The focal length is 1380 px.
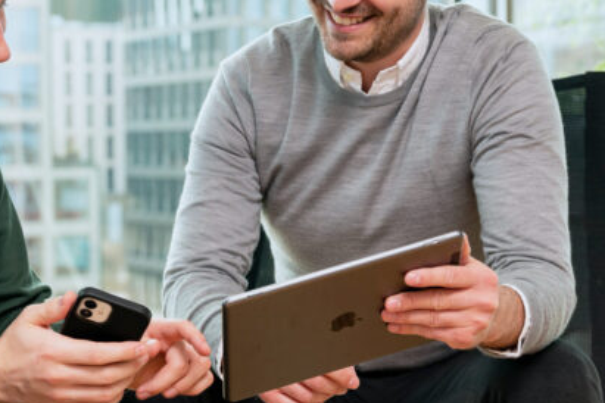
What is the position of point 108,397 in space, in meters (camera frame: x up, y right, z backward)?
(-0.18, -0.18, -1.28)

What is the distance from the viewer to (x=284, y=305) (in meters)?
1.35

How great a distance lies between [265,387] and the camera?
4.71ft

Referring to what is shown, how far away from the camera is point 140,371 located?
54.4 inches

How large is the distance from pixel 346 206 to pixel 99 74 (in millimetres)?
2104

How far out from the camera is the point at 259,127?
1.91 meters

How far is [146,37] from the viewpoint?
3870 mm

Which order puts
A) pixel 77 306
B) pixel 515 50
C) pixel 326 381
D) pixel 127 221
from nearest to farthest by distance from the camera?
pixel 77 306 < pixel 326 381 < pixel 515 50 < pixel 127 221

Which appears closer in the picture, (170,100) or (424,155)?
(424,155)

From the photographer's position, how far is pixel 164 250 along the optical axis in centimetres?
388

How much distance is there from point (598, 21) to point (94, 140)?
1421 mm

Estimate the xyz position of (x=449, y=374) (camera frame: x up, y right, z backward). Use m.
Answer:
(-0.21, 0.18, -1.72)

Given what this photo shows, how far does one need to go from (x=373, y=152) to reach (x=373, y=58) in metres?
0.13

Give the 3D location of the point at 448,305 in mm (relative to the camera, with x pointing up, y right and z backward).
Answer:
(-107, 149, -1453)

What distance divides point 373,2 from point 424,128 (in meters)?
0.18

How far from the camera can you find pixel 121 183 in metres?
3.85

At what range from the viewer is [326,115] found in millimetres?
1887

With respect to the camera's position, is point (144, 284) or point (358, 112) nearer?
point (358, 112)

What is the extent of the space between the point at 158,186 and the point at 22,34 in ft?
1.85

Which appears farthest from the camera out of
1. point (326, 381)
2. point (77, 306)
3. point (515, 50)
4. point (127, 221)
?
point (127, 221)

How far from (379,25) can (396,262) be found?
1.73ft

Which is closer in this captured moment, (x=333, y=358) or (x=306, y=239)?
(x=333, y=358)

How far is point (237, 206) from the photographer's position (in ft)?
6.11
